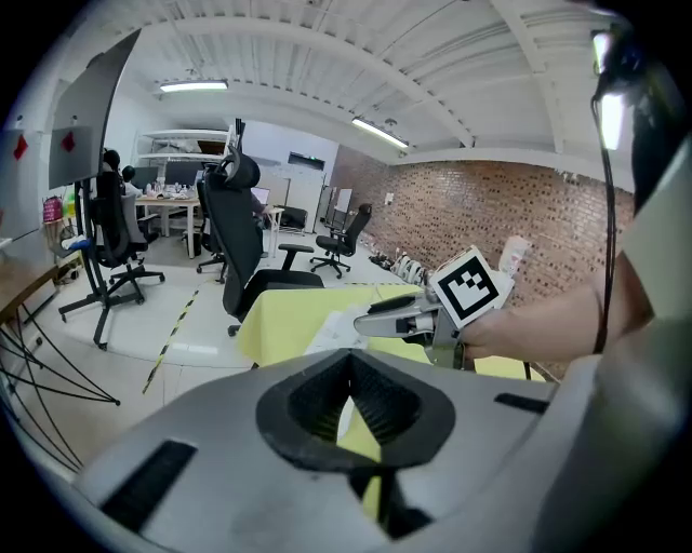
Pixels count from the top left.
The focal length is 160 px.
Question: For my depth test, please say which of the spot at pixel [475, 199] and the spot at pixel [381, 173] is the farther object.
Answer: spot at pixel [381, 173]

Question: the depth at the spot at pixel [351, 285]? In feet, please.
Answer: 7.2

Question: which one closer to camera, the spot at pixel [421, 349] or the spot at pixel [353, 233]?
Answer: spot at pixel [421, 349]

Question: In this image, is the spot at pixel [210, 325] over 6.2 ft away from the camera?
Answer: No.

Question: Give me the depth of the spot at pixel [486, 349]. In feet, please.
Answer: 0.5

